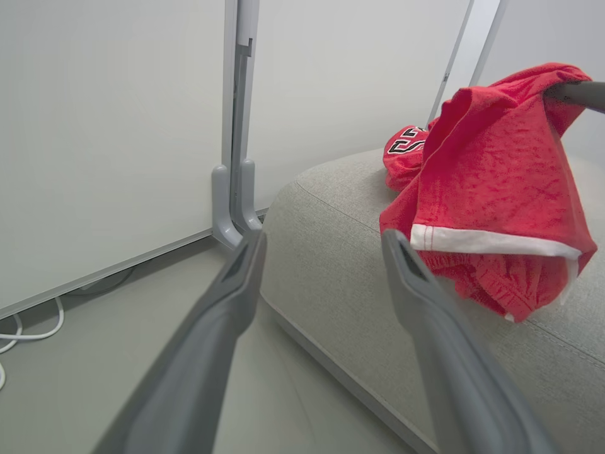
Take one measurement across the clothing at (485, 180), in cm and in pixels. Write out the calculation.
True span ≈ 17.7 cm
Endpoints: (482, 87), (491, 308)
Span in the image = √((491 − 482)² + (308 − 87)²) = 221 px
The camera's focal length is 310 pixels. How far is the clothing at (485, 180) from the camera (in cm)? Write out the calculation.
Depth = focal length × true span / span in the image = 310 × 17.7 / 221 = 24.8 cm
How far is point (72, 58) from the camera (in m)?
0.405
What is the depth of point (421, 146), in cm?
39.0
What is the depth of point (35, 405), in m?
0.430
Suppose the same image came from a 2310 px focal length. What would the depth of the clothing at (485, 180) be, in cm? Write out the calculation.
Depth = focal length × true span / span in the image = 2310 × 17.7 / 221 = 185.0 cm
